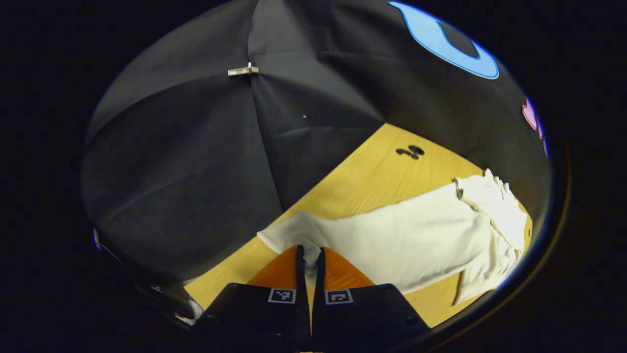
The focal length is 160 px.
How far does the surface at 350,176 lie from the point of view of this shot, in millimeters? 315
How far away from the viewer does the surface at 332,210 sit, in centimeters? 25.1
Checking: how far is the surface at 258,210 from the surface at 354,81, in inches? 27.4
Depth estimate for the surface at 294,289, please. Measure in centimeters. 6.8
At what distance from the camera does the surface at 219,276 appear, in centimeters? 15.6
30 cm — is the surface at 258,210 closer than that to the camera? No.
